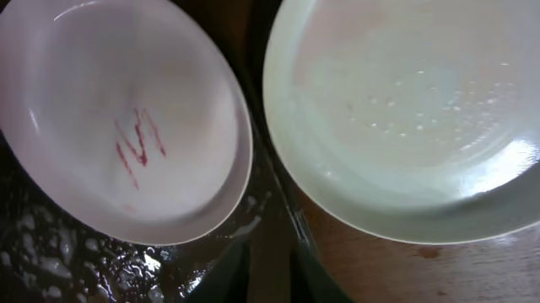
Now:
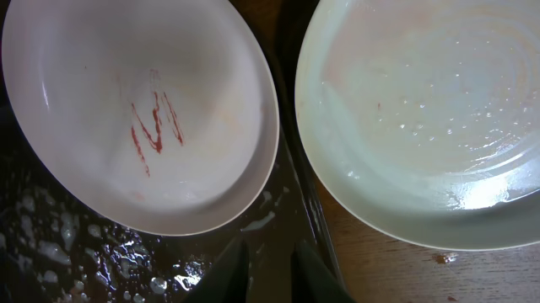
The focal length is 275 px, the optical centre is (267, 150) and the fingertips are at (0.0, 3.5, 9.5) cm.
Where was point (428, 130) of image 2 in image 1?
[399, 127]
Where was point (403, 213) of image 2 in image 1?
[384, 210]
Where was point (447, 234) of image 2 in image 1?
[429, 227]
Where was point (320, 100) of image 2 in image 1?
[292, 104]
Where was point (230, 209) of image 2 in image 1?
[216, 215]
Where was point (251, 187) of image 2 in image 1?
[233, 193]
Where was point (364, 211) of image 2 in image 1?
[343, 211]
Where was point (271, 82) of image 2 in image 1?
[241, 92]
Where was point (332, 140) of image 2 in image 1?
[307, 143]
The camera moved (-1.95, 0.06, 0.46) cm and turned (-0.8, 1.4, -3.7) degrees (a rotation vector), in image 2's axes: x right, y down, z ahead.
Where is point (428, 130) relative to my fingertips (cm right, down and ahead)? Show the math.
In image 1: (399, 127)
Lens distortion: small
Without the rotation = (399, 127) rotated by (0.8, -1.4, 3.7) degrees = (392, 132)
Parallax in x = 392 - 428 = -36 px
Pixels from centre = 392 - 267 = 125 px
Depth = (focal length * move right - pixels from centre * move ahead) / parallax = (275 * (-1.95) - 125 * 0.46) / (-36) = (-536.25 - 57.5) / (-36) = -593.75 / (-36) = 16.5 cm
Right of the camera = (x - centre x) * depth / focal length = (428 - 267) * 16.5 / 275 = 9.7 cm
Down from the camera = (y - centre y) * depth / focal length = (130 - 150) * 16.5 / 275 = -1.2 cm
From the fingertips = (right, down, depth) - fingertips = (9.7, -1.2, 16.5) - (0.0, 3.5, 9.5) = (9.7, -4.7, 7.0) cm
Between the fingers? no
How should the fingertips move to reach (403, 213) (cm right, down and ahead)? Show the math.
In image 1: (384, 210)
Lens distortion: small
Without the rotation = (384, 210) rotated by (0.8, -1.4, 3.7) degrees = (372, 213)
Parallax in x = 372 - 403 = -31 px
Pixels from centre = 372 - 267 = 105 px
Depth = (focal length * move right - pixels from centre * move ahead) / parallax = (275 * (-1.95) - 105 * 0.46) / (-31) = (-536.25 - 48.3) / (-31) = -584.55 / (-31) = 18.9 cm
Right of the camera = (x - centre x) * depth / focal length = (403 - 267) * 18.9 / 275 = 9.3 cm
Down from the camera = (y - centre y) * depth / focal length = (213 - 150) * 18.9 / 275 = 4.3 cm
From the fingertips = (right, down, depth) - fingertips = (9.3, 4.3, 18.9) - (0.0, 3.5, 9.5) = (9.3, 0.8, 9.4) cm
Between the fingers? no
